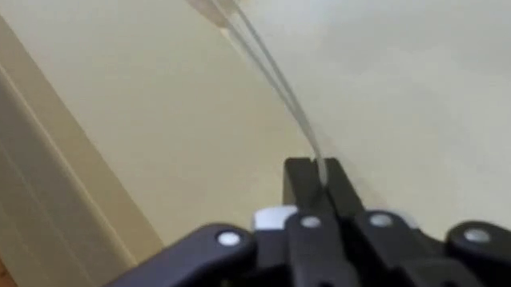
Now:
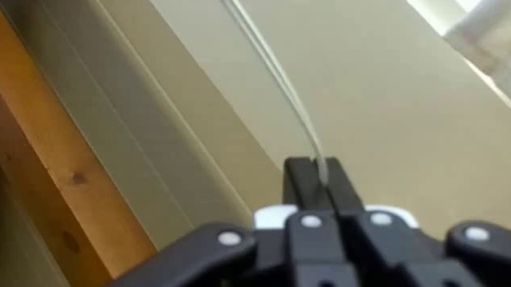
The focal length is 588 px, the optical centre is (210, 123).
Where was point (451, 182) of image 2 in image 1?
[217, 135]
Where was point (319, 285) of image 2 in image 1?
on the gripper
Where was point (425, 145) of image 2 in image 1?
[195, 100]
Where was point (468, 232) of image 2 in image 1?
on the gripper
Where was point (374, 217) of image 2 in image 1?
on the gripper
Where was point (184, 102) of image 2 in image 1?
[9, 60]
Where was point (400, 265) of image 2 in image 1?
on the gripper
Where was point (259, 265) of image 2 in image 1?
on the gripper
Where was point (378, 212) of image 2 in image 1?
on the gripper
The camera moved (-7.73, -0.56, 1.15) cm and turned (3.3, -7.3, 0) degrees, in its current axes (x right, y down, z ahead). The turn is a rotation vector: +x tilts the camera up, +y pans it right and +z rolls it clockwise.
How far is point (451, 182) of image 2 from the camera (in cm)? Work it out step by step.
Match in image 1: (217, 135)
Lens distortion: small
Corrected for the turn = (217, 135) rotated by (-3.3, 7.3, 0) degrees = (293, 169)
Shift in x = 293 - 451 = -158 px
Pixels from centre = 293 - 210 = 83 px
Depth = (focal length · move right - pixels from centre · move ahead) / shift = (588 · (-7.73) - 83 · 1.15) / (-158) = (-4545.24 - 95.45) / (-158) = -4640.69 / (-158) = 29.4 cm
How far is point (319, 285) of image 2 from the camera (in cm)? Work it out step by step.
Match in image 1: it moves with the camera, so can't triangulate
Depth ≈ 9.8 cm
